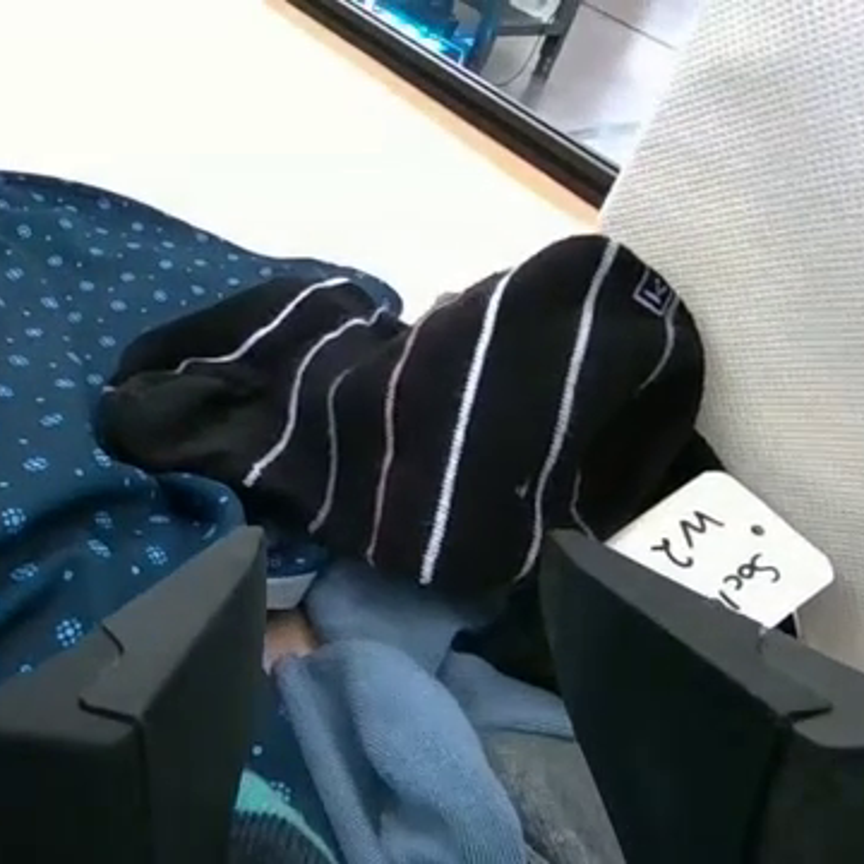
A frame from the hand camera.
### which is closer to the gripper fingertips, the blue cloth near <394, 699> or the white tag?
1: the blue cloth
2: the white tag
1

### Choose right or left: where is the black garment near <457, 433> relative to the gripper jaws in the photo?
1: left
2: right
2

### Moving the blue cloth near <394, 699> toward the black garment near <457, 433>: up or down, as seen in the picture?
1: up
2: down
1

